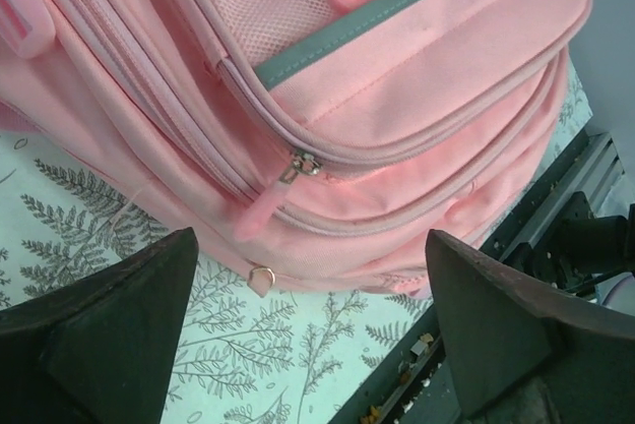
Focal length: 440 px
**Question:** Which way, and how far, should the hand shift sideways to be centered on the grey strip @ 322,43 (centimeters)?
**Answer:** 0.5 centimeters to the right

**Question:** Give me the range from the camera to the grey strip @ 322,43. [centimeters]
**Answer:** 16.2 centimeters

